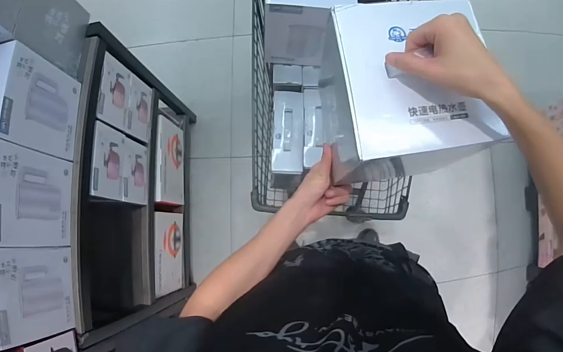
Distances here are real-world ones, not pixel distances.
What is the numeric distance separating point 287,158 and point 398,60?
0.53m

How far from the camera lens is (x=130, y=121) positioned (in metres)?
0.98

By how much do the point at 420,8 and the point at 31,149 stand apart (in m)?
0.70

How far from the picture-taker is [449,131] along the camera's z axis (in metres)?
0.35

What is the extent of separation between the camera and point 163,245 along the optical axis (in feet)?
4.01

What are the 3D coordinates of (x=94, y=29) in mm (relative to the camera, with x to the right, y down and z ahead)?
(-493, -372, 780)

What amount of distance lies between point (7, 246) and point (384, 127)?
636mm

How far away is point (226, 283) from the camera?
0.48 m

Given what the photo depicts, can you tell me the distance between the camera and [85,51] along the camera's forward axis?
0.76 meters

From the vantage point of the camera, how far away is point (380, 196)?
40.69 inches

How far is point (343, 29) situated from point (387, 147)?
0.14 metres

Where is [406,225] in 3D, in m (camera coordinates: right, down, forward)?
(0.582, 0.242, 1.581)

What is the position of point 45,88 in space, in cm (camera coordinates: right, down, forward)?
(-48.8, -16.6, 60.0)

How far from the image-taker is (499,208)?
4.728ft

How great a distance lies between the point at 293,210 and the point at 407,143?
24.3 centimetres

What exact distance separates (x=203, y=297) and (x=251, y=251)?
0.10 meters

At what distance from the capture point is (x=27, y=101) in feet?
1.80

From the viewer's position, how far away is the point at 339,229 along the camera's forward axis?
1486mm
